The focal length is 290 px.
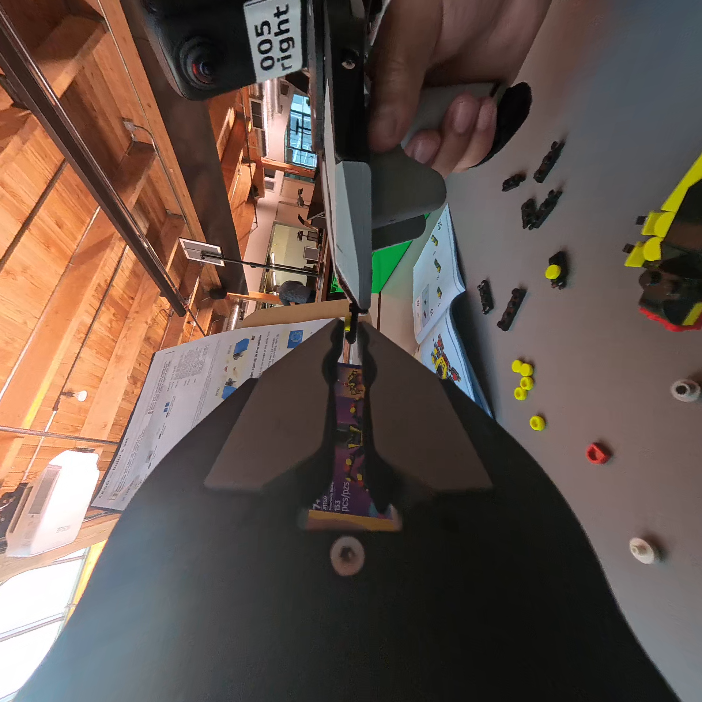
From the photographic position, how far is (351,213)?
0.133 metres

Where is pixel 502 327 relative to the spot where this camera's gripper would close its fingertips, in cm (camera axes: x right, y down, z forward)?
(10.7, -0.1, 5.6)

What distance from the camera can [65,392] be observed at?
3375 mm

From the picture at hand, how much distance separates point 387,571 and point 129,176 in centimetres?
519.8

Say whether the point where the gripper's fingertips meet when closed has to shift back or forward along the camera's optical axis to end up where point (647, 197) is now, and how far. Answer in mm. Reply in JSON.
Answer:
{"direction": "back", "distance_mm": 22}

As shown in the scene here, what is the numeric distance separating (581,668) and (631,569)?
12.0cm

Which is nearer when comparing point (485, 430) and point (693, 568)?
point (485, 430)

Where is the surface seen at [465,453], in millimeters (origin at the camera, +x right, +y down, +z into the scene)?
(28, 25, 72)

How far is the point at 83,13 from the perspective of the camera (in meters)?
2.870

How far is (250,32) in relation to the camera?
15.3cm

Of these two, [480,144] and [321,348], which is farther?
[480,144]

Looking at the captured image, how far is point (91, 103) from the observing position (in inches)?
127.69

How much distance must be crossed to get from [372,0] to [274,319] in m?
0.665

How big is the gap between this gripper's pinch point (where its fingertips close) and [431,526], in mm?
108

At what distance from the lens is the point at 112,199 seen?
3.085 meters

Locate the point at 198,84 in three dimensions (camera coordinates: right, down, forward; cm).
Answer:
(-8.4, -14.8, 16.3)

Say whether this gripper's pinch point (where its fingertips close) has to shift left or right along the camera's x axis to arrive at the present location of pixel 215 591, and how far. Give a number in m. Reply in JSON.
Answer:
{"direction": "left", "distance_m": 0.021}

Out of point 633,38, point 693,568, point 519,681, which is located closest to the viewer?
point 519,681

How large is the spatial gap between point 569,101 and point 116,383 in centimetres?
510.0

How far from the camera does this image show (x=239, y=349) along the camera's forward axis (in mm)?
479

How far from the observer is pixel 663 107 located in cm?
12.9

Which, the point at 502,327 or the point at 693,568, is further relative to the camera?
the point at 502,327

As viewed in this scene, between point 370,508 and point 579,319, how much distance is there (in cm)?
22.4

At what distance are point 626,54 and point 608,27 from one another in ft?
0.099

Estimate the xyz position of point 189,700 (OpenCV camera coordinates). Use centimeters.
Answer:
(-2.0, 4.3, 3.7)

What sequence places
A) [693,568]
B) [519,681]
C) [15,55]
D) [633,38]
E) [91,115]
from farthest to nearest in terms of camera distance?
[91,115], [15,55], [633,38], [693,568], [519,681]

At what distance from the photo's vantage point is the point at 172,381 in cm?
53.1
